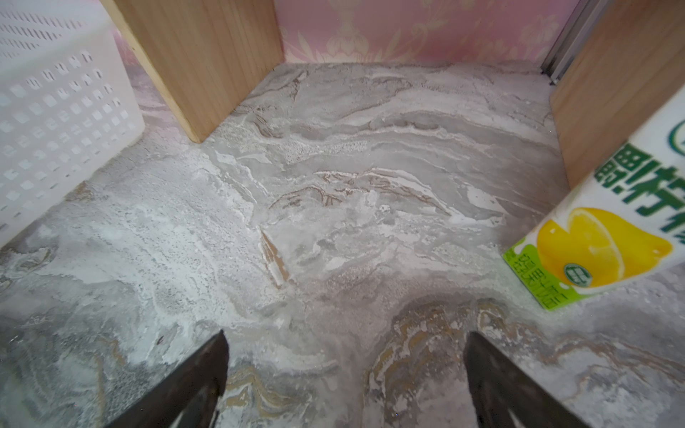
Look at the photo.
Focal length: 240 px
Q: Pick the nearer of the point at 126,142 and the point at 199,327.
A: point at 199,327
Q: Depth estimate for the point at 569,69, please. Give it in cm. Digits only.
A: 26.9
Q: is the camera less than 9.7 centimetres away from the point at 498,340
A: no
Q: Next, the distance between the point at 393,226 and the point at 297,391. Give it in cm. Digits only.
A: 12.8
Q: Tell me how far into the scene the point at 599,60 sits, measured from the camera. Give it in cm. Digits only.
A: 22.2
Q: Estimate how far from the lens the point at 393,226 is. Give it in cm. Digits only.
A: 20.5
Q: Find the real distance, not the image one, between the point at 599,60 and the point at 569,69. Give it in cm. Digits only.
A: 5.3
